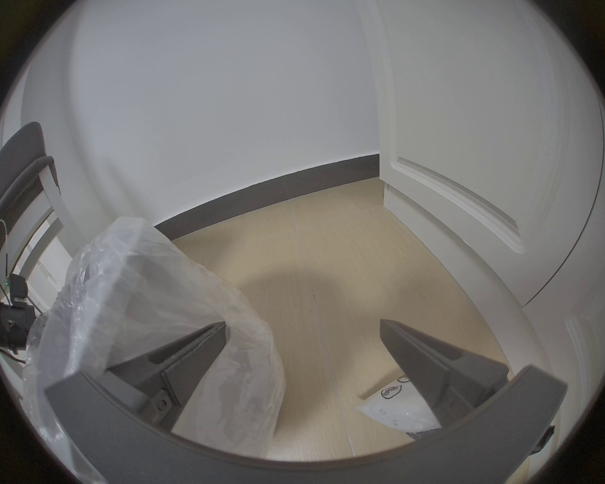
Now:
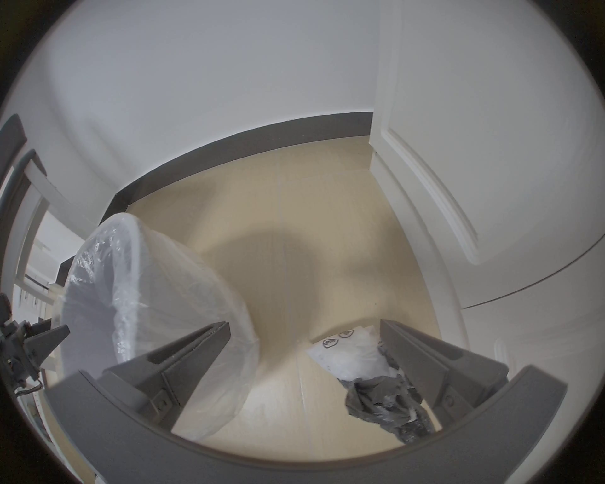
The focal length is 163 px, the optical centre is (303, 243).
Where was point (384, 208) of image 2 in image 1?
[408, 237]
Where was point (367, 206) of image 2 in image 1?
[392, 238]
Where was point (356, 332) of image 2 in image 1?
hidden
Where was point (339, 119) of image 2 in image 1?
[345, 166]
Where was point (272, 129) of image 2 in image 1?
[284, 180]
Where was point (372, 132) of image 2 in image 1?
[381, 167]
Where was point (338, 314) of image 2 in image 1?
[389, 357]
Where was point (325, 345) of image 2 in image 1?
[385, 396]
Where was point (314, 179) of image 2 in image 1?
[332, 221]
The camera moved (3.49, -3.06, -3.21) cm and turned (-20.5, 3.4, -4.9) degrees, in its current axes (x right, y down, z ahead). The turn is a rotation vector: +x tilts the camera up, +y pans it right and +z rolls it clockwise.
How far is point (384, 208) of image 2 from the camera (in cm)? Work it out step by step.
Same point in image 1: (408, 237)
Lens distortion: too large to triangulate
Depth by eye ≈ 36.0 cm
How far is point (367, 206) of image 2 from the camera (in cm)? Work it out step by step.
Same point in image 1: (392, 238)
Lens distortion: too large to triangulate
Depth by eye ≈ 36.7 cm
